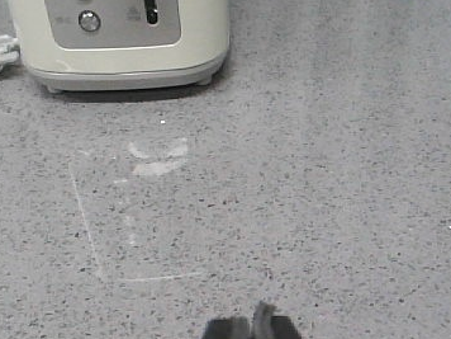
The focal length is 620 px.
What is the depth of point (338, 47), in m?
0.511
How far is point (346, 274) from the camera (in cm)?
31.4
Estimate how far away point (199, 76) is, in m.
0.444
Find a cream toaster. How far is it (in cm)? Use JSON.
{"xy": [113, 13], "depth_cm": 40.1}
